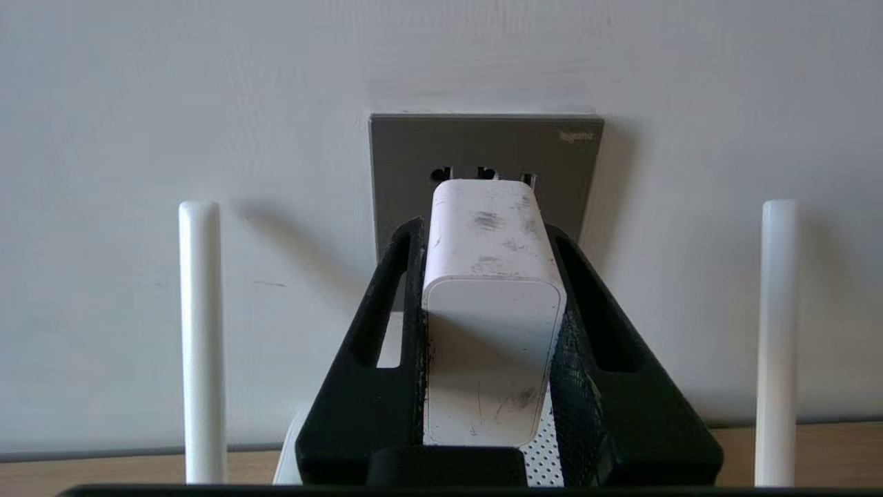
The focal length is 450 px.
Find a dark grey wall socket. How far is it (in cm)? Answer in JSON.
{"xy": [483, 148], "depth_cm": 16.8}
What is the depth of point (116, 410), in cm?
23.6
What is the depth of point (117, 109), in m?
0.16
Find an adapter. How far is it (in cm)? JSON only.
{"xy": [493, 304], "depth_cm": 9.3}
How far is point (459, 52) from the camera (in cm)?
15.7
